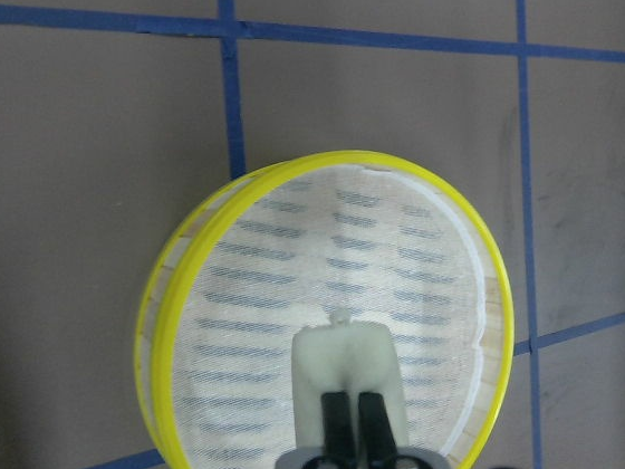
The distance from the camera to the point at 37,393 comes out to 26.2 centimetres.
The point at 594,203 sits 45.3 centimetres from the camera.
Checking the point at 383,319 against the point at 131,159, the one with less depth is the point at 131,159.
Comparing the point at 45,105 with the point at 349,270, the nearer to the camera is the point at 45,105.
